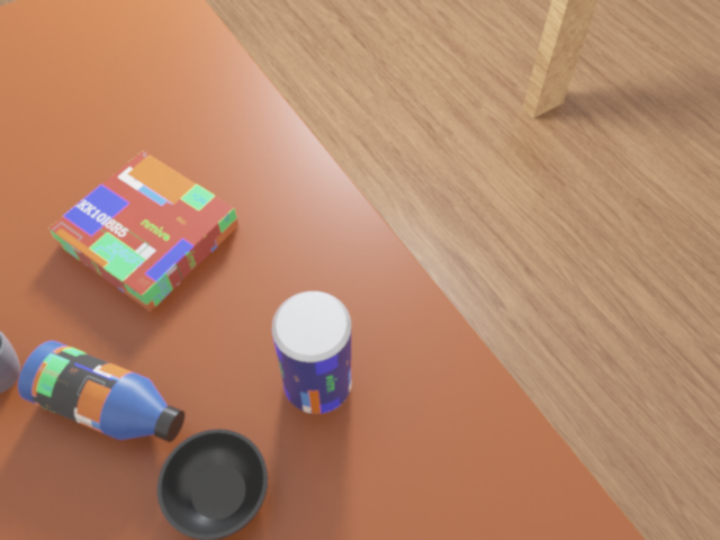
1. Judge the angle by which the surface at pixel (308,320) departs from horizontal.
approx. 0°
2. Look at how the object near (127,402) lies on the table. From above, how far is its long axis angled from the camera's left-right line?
approx. 22°
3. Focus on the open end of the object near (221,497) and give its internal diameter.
approx. 8.7 centimeters
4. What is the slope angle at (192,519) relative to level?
approx. 40°
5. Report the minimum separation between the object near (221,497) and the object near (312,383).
approx. 5.5 centimeters
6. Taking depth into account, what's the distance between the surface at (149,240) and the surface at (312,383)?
approx. 25.8 centimeters
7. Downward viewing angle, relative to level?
approx. 57°
